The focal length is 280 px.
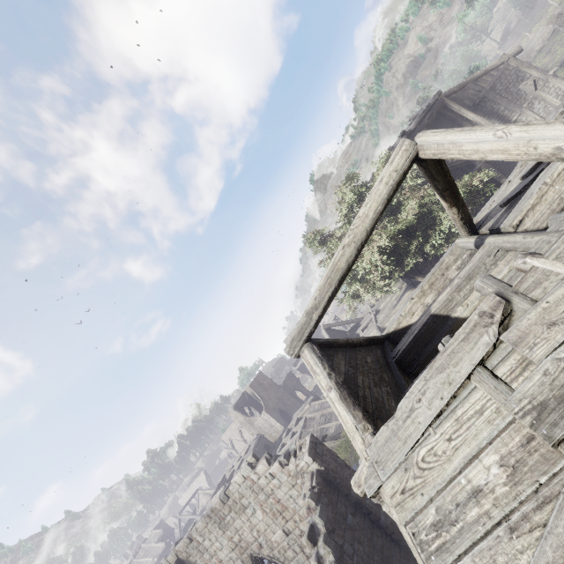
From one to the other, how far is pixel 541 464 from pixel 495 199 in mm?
9018

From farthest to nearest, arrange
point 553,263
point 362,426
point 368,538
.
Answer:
point 368,538 → point 362,426 → point 553,263

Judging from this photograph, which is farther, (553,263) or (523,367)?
(553,263)

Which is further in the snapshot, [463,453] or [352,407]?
[352,407]

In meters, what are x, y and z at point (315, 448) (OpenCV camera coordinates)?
(1.41, 7.09, 12.03)

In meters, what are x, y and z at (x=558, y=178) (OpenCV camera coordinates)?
(6.44, -2.41, 6.57)

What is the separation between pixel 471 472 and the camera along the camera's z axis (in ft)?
9.38

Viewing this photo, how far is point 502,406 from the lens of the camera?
113 inches

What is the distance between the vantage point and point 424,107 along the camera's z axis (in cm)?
2088

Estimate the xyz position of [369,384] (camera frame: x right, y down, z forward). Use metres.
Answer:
(1.93, 2.26, 6.21)

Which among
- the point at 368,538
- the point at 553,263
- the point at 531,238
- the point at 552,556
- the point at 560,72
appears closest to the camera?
the point at 552,556

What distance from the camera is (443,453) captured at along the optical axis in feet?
10.3

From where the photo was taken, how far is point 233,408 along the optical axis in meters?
44.3

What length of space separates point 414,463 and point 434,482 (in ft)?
0.90

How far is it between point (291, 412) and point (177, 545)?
3153 centimetres

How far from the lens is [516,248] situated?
20.5 ft

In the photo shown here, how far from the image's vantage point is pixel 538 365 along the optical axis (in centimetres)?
279

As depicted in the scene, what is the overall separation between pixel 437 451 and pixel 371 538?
10533 mm

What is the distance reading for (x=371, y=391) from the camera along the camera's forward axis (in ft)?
19.4

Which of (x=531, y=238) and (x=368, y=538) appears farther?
(x=368, y=538)

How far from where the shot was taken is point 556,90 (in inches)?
790

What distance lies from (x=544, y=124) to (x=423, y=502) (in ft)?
15.0

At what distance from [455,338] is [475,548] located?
1.99 metres
